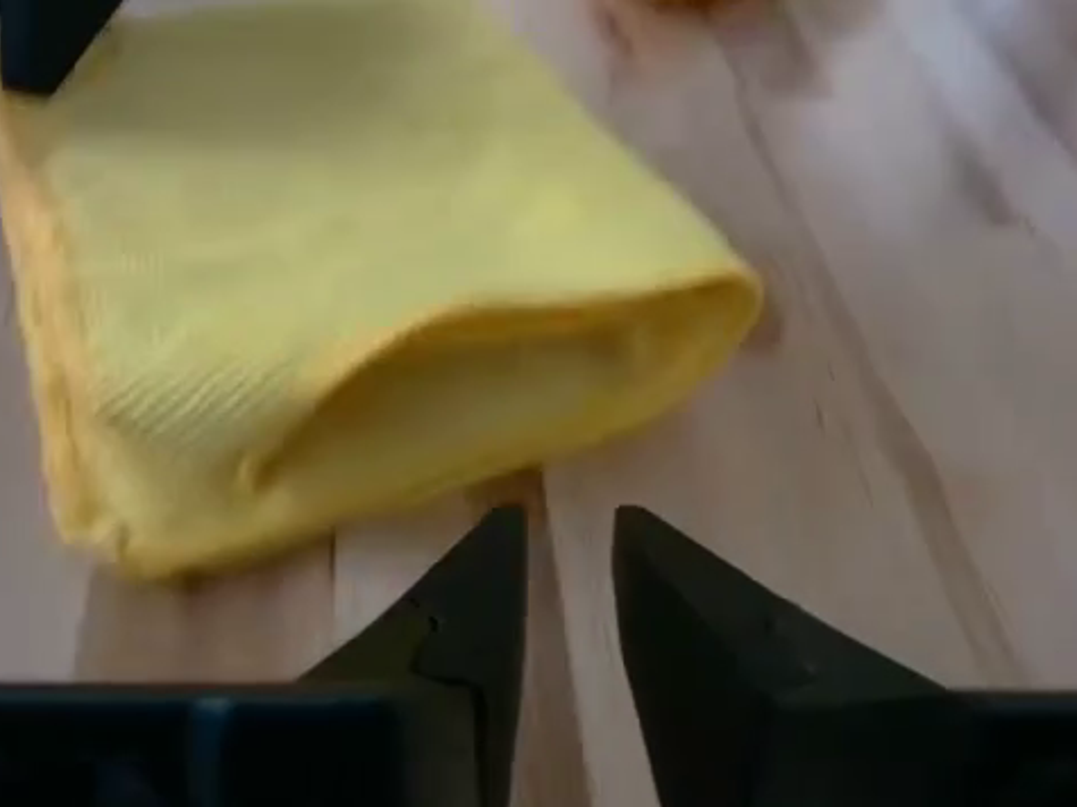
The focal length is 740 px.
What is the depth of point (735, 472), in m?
0.170
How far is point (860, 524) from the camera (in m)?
0.168
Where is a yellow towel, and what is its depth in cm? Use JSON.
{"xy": [370, 286], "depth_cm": 13.8}
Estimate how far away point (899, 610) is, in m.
0.157
